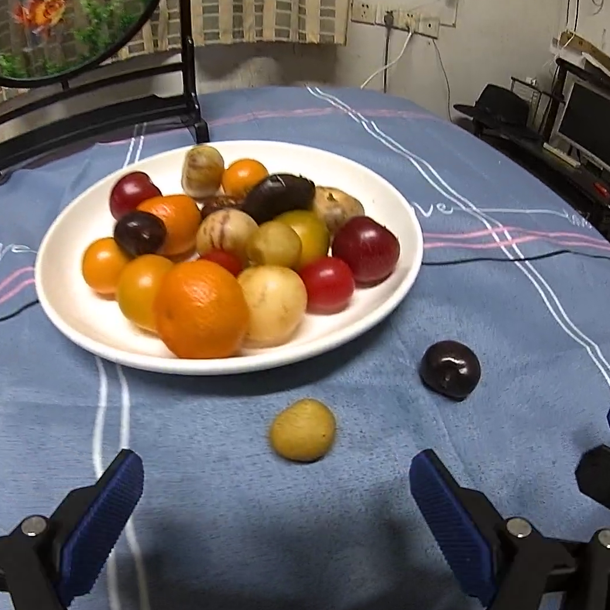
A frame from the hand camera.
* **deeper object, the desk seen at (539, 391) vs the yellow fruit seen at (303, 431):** desk
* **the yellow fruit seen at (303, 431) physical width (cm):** 2.6
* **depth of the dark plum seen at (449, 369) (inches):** 6.4
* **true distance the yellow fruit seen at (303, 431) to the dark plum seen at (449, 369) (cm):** 8.1
